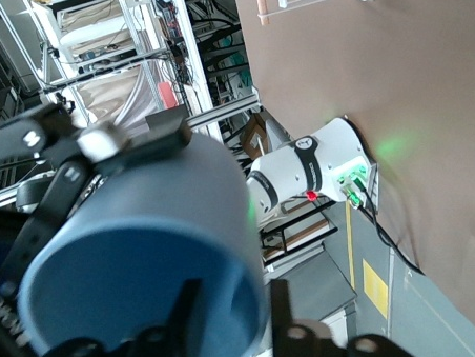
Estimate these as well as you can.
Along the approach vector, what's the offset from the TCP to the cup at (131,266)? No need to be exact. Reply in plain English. In the gripper's forward direction, the gap from the tips to the cup at (131,266) measures 1 in.
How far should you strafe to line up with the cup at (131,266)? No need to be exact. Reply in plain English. The lateral offset of the cup at (131,266) from the gripper fingertips is 2 in left.
